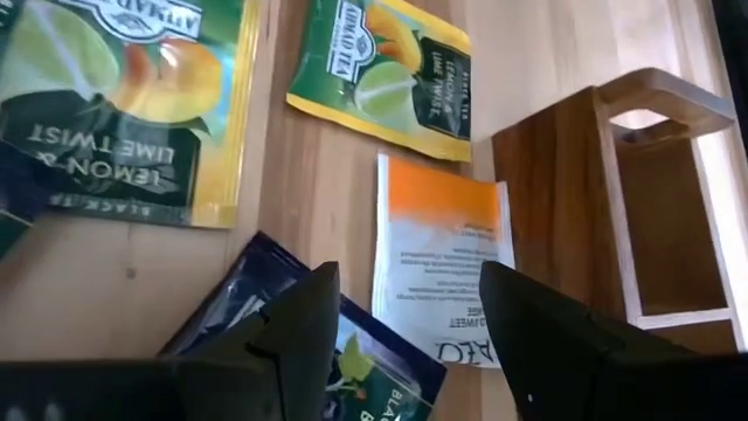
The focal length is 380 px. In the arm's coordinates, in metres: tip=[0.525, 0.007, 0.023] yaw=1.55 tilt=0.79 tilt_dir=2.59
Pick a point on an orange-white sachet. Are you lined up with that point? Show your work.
Orange-white sachet: at (442, 263)
Going straight down, the gripper lands at: (380, 284)
Offset right in the image ~ 0.026 m
Offset up in the image ~ 0.010 m
Image right, in the arm's axes = (cos(yaw), sin(yaw)) = (cos(1.55), sin(1.55)) = (0.021, 1.000)
Image up, in the arm's axes = (-sin(yaw), cos(yaw)) = (-1.000, 0.021)
Move = offset right * image right + offset up * image up = 0.026 * (0.021, 1.000) + 0.010 * (-1.000, 0.021) = (-0.009, 0.026) m
Goal = tip + move = (0.525, 0.007) + (-0.009, 0.026) = (0.516, 0.033) m
Distance to move = sqrt((-0.009)**2 + 0.026**2) = 0.028 m
Lined up (within 0.02 m)? 0.028 >= 0.02, so no
